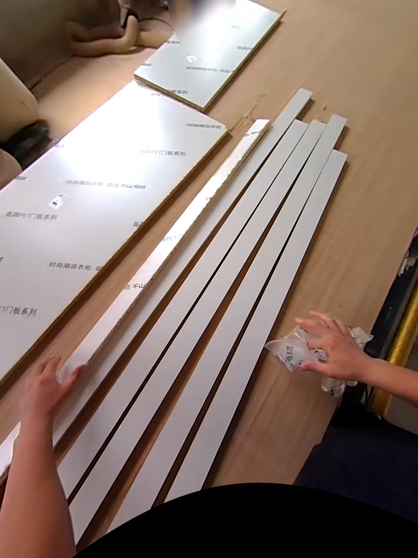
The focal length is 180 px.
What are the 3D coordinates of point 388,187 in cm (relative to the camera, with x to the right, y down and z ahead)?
(62.5, -31.8, 64.4)

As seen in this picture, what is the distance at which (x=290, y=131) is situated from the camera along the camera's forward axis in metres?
0.693

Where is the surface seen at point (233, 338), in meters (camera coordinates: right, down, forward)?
(0.066, 0.160, 0.497)

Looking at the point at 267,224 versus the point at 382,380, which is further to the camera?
the point at 267,224

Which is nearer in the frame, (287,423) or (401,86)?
(287,423)

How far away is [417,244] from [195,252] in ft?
2.320

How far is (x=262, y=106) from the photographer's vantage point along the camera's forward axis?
0.757 meters

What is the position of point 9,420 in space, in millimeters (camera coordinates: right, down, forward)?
(-493, 349, 456)

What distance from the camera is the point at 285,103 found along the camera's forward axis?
75.2cm

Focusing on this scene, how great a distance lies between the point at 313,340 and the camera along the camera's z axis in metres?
0.423

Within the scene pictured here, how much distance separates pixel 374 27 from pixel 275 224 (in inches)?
50.69

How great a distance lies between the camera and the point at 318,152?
656 millimetres

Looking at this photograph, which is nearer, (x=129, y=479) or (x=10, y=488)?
(x=10, y=488)

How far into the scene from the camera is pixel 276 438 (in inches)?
17.72

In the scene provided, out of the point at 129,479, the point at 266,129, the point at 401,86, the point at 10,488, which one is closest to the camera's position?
the point at 10,488

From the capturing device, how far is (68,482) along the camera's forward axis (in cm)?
40.7

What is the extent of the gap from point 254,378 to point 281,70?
1.254 meters

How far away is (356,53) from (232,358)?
4.719ft

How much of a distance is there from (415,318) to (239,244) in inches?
21.63

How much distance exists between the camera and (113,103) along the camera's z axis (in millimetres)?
753

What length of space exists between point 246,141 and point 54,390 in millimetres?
909

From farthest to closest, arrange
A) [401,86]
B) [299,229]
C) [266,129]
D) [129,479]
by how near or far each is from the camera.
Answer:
[401,86], [266,129], [299,229], [129,479]

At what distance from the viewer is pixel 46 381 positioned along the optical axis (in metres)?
0.384
